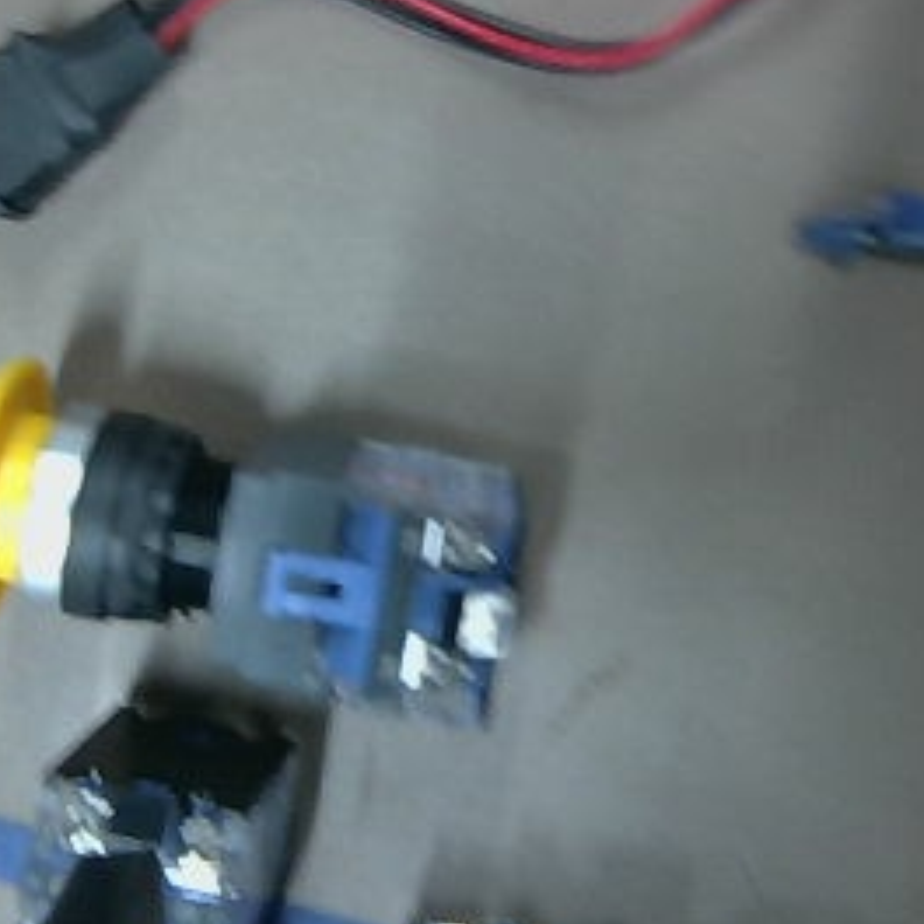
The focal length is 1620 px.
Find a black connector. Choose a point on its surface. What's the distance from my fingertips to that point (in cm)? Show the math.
Where the fingertips would meet: at (646, 882), depth ≈ 16.0 cm
Black connector: at (8, 127), depth ≈ 24.0 cm
Forward = object depth - fingertip depth = 24.0 - 16.0 = 8.0 cm
Right of the fingertips ≈ -8.8 cm
Down from the fingertips ≈ -8.3 cm
Straight-line distance = √(forward² + right² + down²) = √(8.0² + (-8.8)² + (-8.3)²) = 14.5 cm
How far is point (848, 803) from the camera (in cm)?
24.9
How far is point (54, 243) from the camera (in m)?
0.255
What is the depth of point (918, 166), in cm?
24.4
